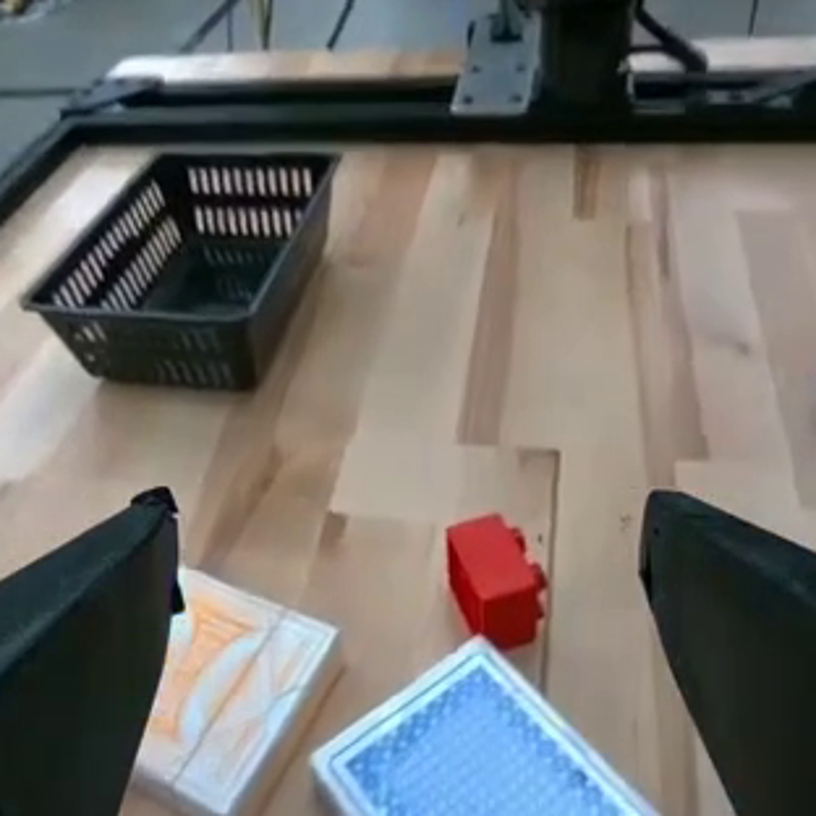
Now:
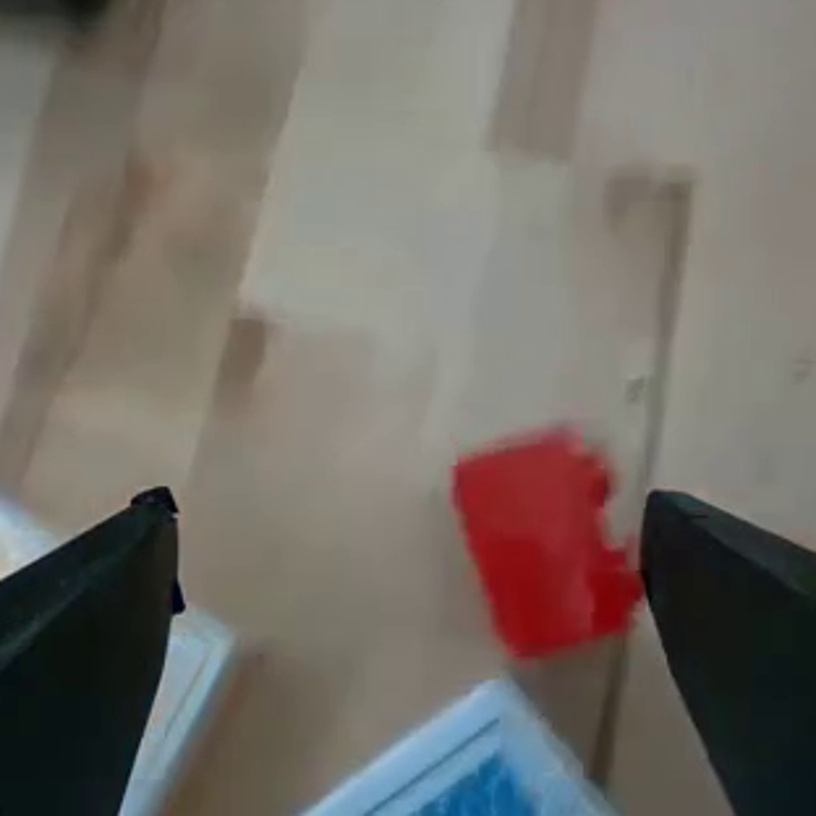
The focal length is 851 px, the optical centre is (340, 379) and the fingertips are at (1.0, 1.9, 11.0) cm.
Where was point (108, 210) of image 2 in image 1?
[259, 470]
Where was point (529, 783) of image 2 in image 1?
[498, 677]
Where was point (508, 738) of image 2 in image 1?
[486, 660]
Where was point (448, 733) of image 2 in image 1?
[454, 660]
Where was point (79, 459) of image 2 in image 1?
[244, 578]
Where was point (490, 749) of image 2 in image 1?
[476, 664]
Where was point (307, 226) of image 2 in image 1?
[365, 474]
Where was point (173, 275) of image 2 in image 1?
[294, 496]
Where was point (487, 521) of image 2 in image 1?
[465, 568]
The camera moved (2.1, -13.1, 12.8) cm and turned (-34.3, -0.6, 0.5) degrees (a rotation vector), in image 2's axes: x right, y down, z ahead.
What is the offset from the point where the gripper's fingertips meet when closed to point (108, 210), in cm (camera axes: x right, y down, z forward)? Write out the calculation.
In image 1: (259, 470)
Lens distortion: small
Without the rotation = (259, 470) rotated by (34.3, 0.6, -0.5) degrees = (257, -76)
Disparity in y = -76 - 210 = -286 px
Pixels from centre = -76 - 379 = -455 px
Depth = (focal length * move down - pixels from centre * move ahead) / disparity = (851 * (-13.1) - (-455) * 12.8) / (-286) = (-11148.1 - (-5824)) / (-286) = -5324.1 / (-286) = 18.6 cm
Right of the camera = (x - centre x) * depth / focal length = (108 - 340) * 18.6 / 851 = -5.1 cm
Down from the camera = (y - centre y) * depth / focal length = (210 - 379) * 18.6 / 851 = -3.7 cm
From the fingertips = (right, down, depth) - fingertips = (-5.1, -3.7, 18.6) - (1.0, 1.9, 11.0) = (-6.1, -5.6, 7.6) cm
Between the fingers? no
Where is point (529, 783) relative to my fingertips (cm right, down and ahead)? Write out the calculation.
In image 1: (498, 677)
Lens distortion: small
Without the rotation = (498, 677) rotated by (34.3, 0.6, -0.5) degrees = (504, 150)
Disparity in y = 150 - 783 = -633 px
Pixels from centre = 150 - 379 = -229 px
Depth = (focal length * move down - pixels from centre * move ahead) / disparity = (851 * (-13.1) - (-229) * 12.8) / (-633) = (-11148.1 - (-2931.2)) / (-633) = -8216.9 / (-633) = 13.0 cm
Right of the camera = (x - centre x) * depth / focal length = (529 - 340) * 13.0 / 851 = 2.9 cm
Down from the camera = (y - centre y) * depth / focal length = (783 - 379) * 13.0 / 851 = 6.2 cm
From the fingertips = (right, down, depth) - fingertips = (2.9, 6.2, 13.0) - (1.0, 1.9, 11.0) = (1.9, 4.3, 2.0) cm
Between the fingers? no
